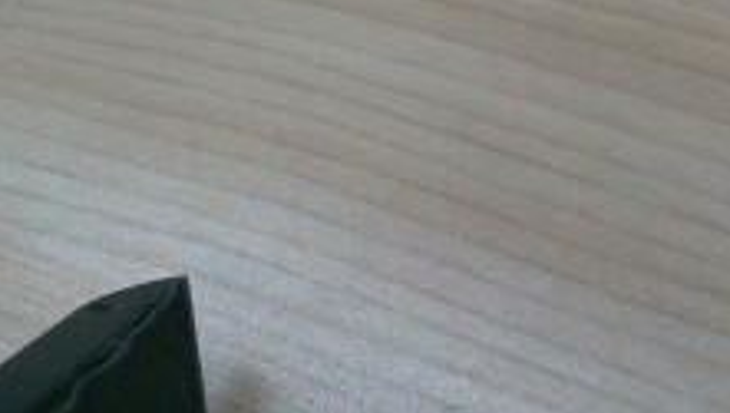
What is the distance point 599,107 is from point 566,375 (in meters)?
0.047

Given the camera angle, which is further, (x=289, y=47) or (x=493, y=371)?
(x=289, y=47)

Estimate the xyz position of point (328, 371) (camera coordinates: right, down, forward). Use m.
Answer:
(-0.005, 0.023, 0.100)

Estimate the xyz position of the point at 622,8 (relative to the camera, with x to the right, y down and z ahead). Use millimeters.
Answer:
(47, -36, 127)

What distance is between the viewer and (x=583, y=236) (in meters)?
0.105

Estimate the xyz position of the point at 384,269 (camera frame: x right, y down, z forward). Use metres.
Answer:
(0.003, 0.009, 0.107)

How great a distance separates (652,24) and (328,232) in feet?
0.225

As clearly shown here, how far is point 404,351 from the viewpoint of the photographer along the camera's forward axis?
10.0 centimetres

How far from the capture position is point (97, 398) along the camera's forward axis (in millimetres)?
65

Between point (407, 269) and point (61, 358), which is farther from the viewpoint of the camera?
point (407, 269)

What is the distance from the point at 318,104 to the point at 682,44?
2.52 inches

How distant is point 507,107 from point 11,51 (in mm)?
89

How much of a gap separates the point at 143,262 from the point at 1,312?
21 mm

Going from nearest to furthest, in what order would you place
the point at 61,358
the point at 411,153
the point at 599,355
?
the point at 61,358 → the point at 599,355 → the point at 411,153

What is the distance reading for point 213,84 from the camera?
130mm

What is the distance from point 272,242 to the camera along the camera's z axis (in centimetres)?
11.2

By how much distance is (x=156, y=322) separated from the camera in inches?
2.93

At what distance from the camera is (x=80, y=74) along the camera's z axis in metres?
0.136

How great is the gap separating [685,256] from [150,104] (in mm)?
91

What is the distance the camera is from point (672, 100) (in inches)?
4.54

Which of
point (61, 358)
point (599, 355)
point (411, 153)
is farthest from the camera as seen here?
point (411, 153)

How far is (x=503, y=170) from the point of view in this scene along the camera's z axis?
0.113 meters
